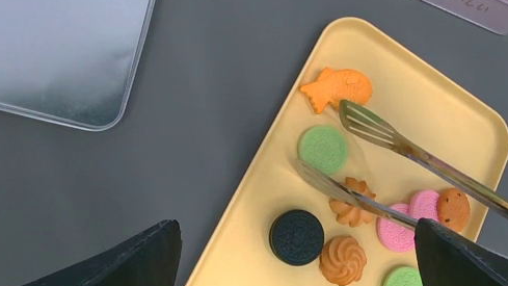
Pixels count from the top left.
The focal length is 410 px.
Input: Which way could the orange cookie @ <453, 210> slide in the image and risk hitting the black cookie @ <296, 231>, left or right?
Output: left
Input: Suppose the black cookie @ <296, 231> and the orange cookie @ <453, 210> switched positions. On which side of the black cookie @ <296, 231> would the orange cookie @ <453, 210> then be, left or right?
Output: left
